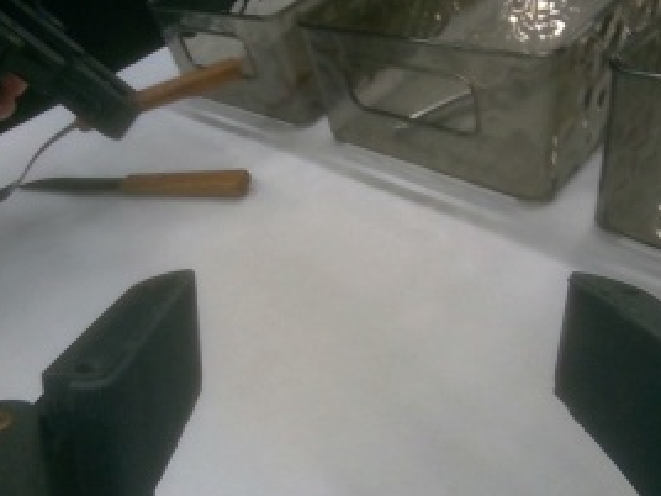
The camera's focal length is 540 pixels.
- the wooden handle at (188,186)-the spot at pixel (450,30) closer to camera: The wooden handle at (188,186).
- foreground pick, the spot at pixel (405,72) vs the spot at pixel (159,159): The spot at pixel (405,72).
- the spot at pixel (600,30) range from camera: 0.228 m.
